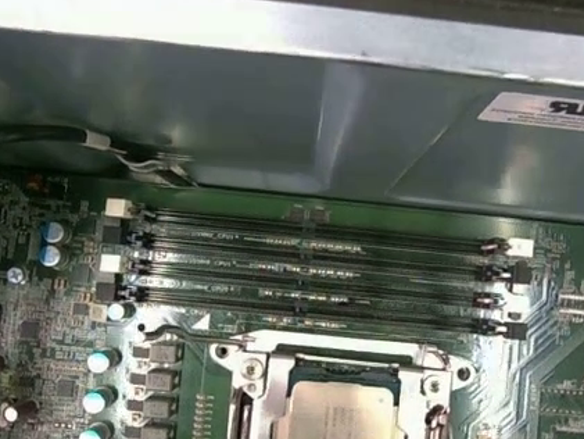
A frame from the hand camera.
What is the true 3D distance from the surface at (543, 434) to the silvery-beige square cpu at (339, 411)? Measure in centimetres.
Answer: Approximately 8.2 cm
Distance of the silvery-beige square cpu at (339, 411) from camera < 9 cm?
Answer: No
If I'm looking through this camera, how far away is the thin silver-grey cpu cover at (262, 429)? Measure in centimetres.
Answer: Approximately 20.0 cm
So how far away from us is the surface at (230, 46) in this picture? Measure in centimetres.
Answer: Approximately 6.9 cm
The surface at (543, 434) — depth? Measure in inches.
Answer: Approximately 8.1 in
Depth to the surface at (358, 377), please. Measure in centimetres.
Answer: Approximately 20.4 cm
